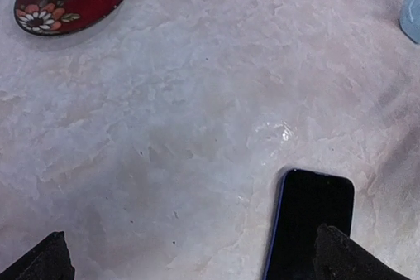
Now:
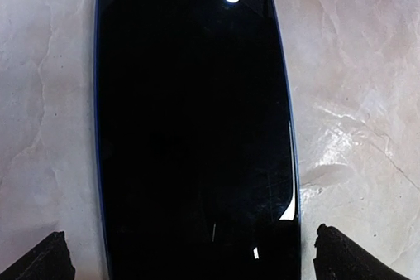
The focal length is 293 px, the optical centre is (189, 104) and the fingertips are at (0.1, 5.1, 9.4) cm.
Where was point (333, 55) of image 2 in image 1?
[371, 231]
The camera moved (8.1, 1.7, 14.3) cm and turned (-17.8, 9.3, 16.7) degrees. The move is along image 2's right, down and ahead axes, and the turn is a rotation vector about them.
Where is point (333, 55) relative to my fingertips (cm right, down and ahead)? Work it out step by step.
In image 1: (371, 231)
Lens distortion: too large to triangulate
Depth ≈ 11.9 cm
Right of the camera ≈ 6.5 cm
Down from the camera ≈ -2.2 cm
From the fingertips = (right, down, depth) − fingertips = (6.5, -2.2, 11.9) − (0.1, 5.1, 9.4) = (6.4, -7.3, 2.5) cm
Is that point where the fingertips would close? no
